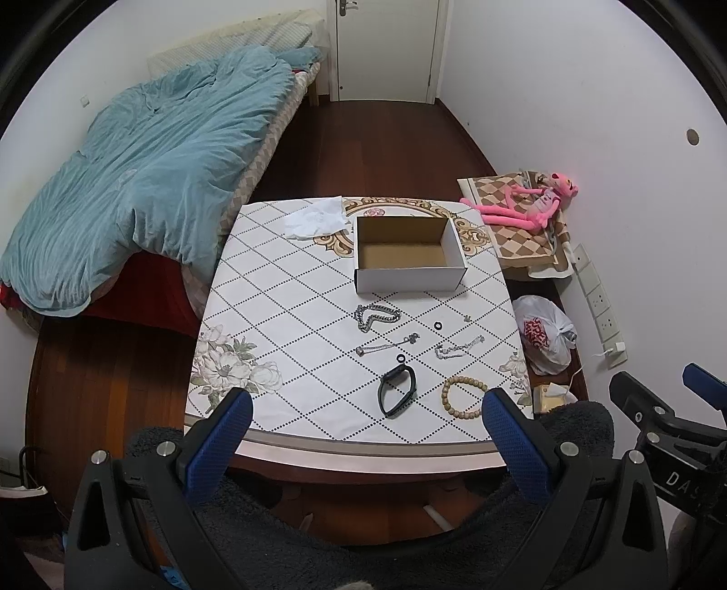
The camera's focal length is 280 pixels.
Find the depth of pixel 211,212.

Looks like 48.5 cm.

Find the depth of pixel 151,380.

Looks like 79.5 cm.

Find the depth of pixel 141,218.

Looks like 39.0 cm.

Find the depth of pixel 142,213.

Looks like 38.8 cm.

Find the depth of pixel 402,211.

Looks like 58.9 cm.

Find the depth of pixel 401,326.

Looks like 45.5 cm.

